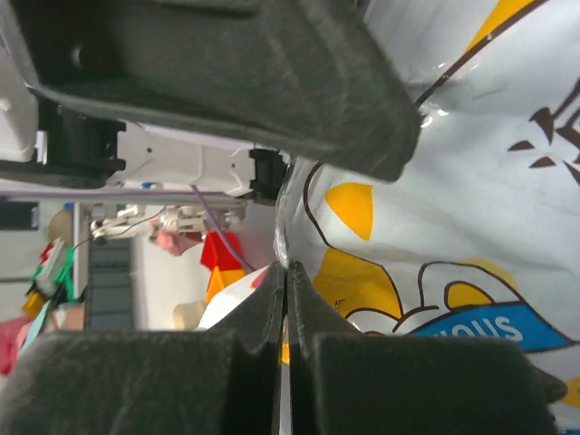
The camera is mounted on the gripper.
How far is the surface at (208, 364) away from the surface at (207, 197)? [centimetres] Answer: Somewhere around 95.1 centimetres.
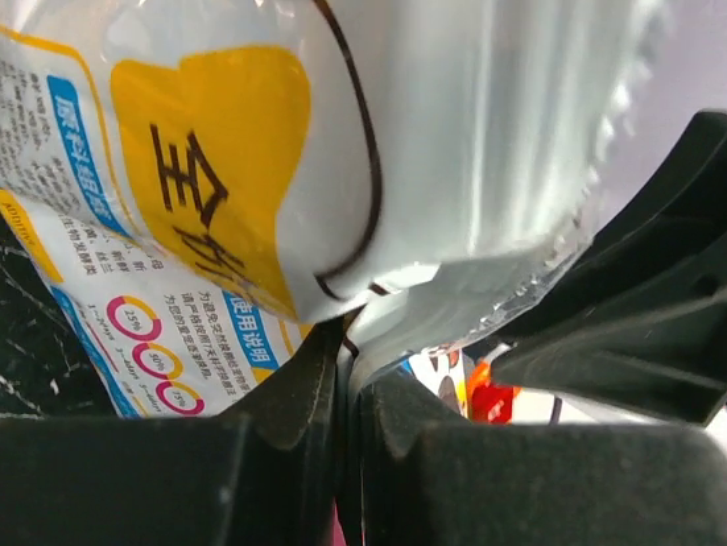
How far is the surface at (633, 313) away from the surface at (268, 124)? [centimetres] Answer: Somewhere around 14.1 centimetres.
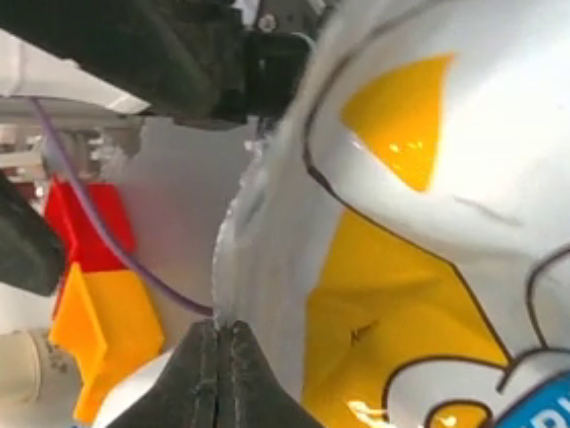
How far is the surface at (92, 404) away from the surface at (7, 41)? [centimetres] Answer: Somewhere around 56.5 centimetres.
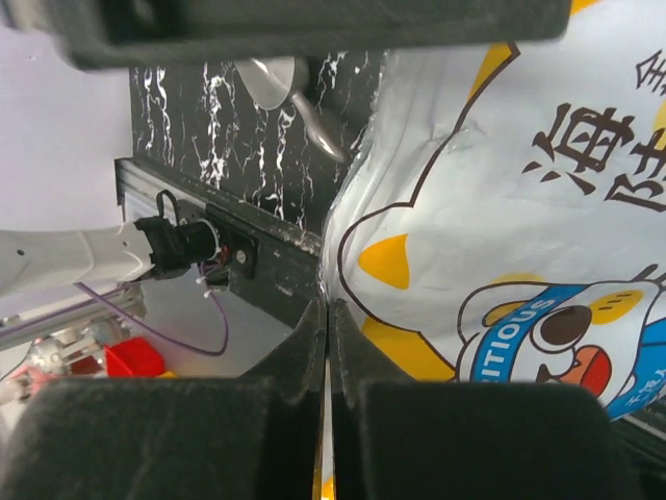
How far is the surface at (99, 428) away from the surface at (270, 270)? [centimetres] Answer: Somewhere around 56.5 centimetres.
